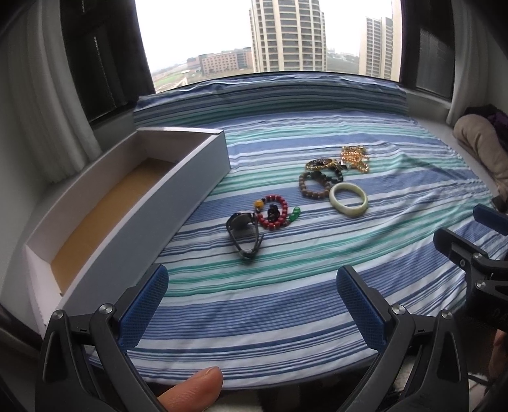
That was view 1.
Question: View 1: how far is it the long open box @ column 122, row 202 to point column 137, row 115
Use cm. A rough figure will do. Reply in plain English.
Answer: ~43 cm

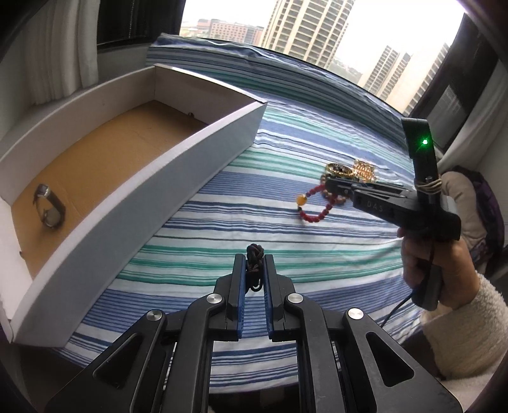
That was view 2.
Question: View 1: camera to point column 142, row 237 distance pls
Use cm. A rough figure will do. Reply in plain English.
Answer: That's 27 cm.

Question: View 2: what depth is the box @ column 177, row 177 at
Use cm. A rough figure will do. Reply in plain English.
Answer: 21 cm, roughly.

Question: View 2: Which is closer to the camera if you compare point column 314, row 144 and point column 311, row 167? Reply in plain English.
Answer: It's point column 311, row 167.

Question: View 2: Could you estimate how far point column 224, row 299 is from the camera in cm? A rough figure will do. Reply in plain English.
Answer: Depth: 8 cm.

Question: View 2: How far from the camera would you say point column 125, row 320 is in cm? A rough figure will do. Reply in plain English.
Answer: The depth is 16 cm.

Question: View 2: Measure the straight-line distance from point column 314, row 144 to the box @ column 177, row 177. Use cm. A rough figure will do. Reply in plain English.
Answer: Just about 37 cm.

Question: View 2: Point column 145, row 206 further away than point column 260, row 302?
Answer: No

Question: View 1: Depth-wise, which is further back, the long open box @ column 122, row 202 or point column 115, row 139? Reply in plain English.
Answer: The more distant is point column 115, row 139.

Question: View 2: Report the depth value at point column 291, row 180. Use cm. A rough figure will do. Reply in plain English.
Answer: Roughly 36 cm from the viewpoint.

